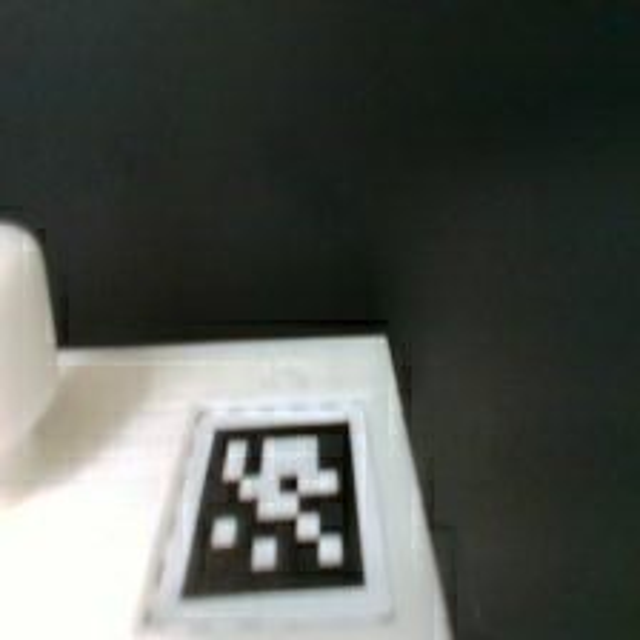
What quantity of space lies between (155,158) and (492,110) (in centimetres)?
6.7

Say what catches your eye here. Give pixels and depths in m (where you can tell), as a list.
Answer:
- tag [281, 501]
- black table [458, 172]: 0.094 m

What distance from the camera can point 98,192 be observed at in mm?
89

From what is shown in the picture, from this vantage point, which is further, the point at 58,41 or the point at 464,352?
the point at 464,352

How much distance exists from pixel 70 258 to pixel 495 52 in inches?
3.47

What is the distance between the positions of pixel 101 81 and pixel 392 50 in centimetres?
5.5

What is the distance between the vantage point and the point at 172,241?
0.092 meters

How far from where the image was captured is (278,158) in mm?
90

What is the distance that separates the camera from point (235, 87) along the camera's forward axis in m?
0.087

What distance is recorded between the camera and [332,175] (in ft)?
0.301

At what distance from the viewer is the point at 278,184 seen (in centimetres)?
9.1

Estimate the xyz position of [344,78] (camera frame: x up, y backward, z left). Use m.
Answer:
(0.026, -0.088, -0.004)

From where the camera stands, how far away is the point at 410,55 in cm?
8.8

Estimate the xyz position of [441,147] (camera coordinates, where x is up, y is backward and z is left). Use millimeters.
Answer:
(19, -92, -24)

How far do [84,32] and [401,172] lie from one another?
0.062 meters

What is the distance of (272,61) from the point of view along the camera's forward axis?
3.40 inches
